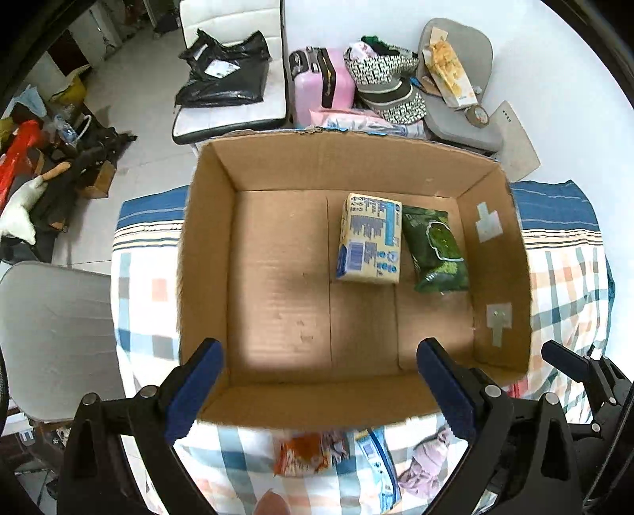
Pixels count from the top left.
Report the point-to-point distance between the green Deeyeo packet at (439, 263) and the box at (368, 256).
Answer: 7.5 centimeters
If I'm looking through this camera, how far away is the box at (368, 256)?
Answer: 23.6 centimeters
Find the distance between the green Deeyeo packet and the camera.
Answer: 22.8 centimeters
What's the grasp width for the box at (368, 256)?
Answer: 6.3 centimeters
